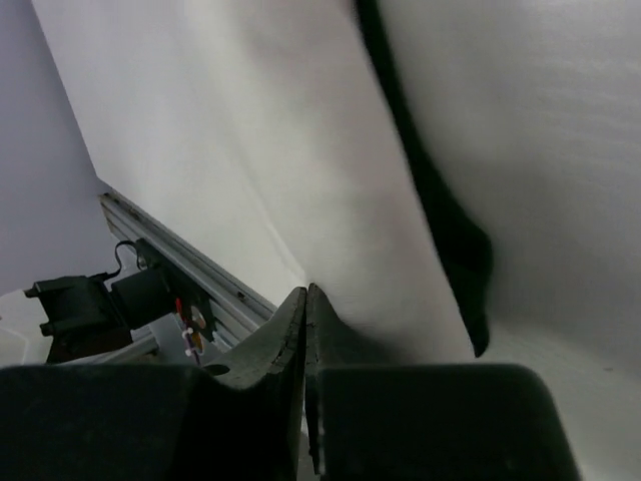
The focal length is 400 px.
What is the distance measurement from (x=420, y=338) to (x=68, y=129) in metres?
0.68

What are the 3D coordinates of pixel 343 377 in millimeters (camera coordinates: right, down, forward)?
(2, 11, 33)

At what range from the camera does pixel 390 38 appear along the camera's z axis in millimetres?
136

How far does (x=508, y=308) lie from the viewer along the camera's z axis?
141mm

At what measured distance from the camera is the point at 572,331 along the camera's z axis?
0.13m

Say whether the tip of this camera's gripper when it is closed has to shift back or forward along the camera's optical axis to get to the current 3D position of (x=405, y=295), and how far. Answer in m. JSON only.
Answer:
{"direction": "back", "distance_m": 0.037}

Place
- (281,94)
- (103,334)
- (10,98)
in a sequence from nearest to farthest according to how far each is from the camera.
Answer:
(281,94) < (103,334) < (10,98)

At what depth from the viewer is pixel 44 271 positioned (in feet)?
2.15

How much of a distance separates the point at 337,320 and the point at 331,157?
1.80 inches

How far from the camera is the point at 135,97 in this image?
1.174ft

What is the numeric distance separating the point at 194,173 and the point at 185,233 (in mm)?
97

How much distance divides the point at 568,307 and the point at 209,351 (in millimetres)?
429

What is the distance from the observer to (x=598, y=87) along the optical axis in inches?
3.81

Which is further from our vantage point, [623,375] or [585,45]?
[623,375]

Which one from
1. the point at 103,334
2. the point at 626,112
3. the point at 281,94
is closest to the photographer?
the point at 626,112

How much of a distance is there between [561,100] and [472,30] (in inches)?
1.30

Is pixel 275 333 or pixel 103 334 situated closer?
pixel 275 333

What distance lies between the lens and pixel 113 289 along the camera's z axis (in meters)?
0.45

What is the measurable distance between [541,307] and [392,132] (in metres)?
0.08

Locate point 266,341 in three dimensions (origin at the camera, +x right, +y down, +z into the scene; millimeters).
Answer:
(-13, 23, 92)

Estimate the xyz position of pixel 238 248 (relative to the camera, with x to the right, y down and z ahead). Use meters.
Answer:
(-0.065, 0.004, 0.310)

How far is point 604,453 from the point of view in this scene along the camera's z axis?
0.439ft

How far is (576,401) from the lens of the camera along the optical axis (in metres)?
0.13

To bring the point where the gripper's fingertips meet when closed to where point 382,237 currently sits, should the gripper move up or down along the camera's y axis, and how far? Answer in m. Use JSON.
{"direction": "up", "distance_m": 0.021}

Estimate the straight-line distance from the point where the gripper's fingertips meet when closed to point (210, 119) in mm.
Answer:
165

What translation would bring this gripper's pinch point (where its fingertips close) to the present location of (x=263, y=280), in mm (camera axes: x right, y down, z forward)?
(-39, 8, 150)

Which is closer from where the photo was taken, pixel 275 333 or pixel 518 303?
pixel 275 333
